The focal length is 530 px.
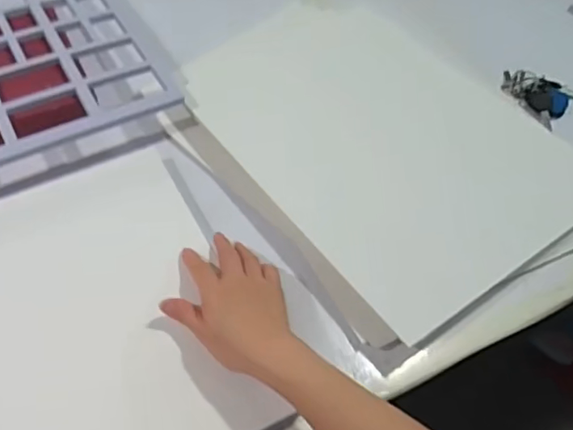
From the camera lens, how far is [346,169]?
988 mm

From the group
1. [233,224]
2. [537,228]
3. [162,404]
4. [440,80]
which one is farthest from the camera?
[440,80]

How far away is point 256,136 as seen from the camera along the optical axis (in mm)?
1022

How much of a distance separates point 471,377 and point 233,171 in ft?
3.391

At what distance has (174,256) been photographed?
559mm

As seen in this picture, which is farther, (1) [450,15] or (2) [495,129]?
(1) [450,15]

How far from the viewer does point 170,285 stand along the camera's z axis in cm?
54.0

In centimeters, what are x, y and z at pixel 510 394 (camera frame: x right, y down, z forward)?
(52.4, 43.2, 141.2)

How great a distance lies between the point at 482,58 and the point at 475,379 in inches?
33.45

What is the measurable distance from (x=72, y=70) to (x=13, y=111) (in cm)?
9.2

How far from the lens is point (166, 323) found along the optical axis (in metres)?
0.509

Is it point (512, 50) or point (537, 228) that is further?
point (512, 50)

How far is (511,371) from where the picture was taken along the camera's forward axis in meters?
1.408

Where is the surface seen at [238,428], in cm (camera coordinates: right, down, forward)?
(-4.5, 18.3, 46.6)

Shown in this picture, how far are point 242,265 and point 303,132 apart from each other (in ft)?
1.668

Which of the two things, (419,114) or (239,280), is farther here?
(419,114)

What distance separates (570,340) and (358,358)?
3.176 feet

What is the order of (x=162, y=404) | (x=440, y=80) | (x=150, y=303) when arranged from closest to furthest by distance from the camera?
(x=162, y=404) → (x=150, y=303) → (x=440, y=80)

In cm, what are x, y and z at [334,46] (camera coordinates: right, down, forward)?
(7.8, -29.4, 94.6)

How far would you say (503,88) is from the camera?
859 mm

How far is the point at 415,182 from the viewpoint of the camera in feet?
3.057

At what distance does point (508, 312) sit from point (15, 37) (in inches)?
27.77

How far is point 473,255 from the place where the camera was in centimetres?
88.2
